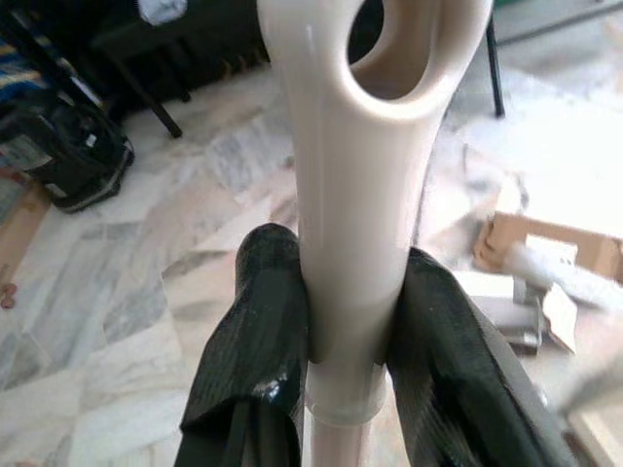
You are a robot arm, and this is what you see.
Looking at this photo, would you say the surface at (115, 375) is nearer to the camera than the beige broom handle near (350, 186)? no
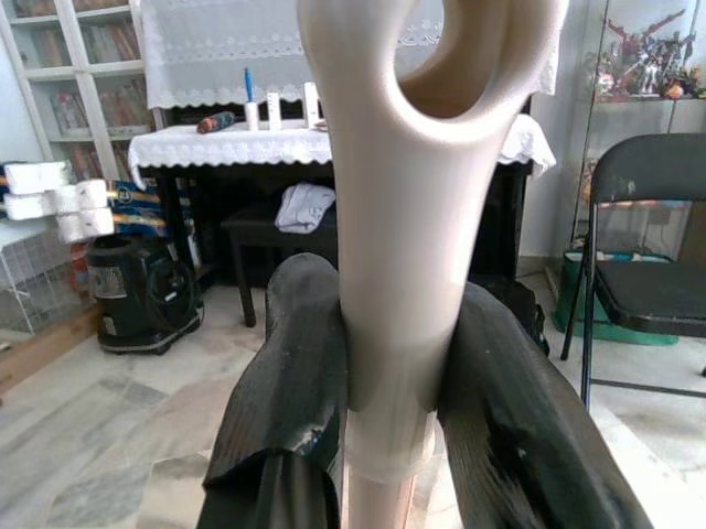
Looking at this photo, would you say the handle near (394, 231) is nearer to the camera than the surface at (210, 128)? yes
